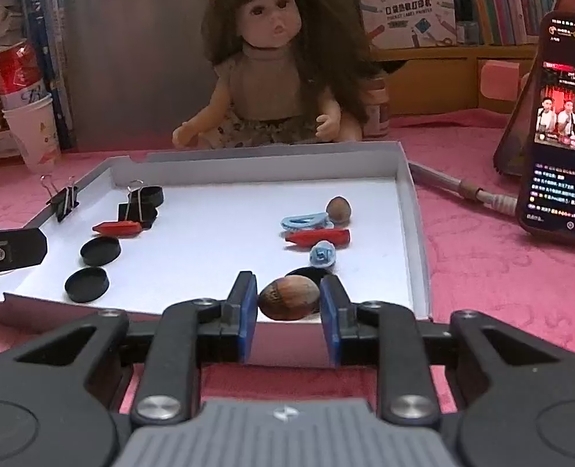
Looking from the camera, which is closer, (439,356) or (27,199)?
(439,356)

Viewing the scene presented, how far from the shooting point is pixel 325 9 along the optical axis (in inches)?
16.10

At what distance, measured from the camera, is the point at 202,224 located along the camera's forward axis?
359 mm

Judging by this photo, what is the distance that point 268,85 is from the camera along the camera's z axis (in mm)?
446

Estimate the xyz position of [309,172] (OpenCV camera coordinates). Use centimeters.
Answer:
(2.1, -5.7, 40.1)

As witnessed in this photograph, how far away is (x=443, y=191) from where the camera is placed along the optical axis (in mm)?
358

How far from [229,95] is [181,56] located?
0.11 m

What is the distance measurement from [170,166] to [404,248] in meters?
0.25

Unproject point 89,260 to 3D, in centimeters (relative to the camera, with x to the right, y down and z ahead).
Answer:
(-15.4, 2.4, 31.5)

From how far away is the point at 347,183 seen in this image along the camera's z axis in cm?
38.8

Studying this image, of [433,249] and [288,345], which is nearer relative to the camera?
[288,345]

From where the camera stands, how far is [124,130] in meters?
0.55

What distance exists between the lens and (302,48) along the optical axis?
427 millimetres

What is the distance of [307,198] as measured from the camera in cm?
37.5

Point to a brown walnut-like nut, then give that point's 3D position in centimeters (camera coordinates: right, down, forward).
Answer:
[289,299], at (0.1, 2.3, 14.8)

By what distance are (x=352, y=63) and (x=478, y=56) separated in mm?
173

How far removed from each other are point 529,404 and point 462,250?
9.74 inches

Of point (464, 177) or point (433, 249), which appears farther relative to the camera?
point (464, 177)
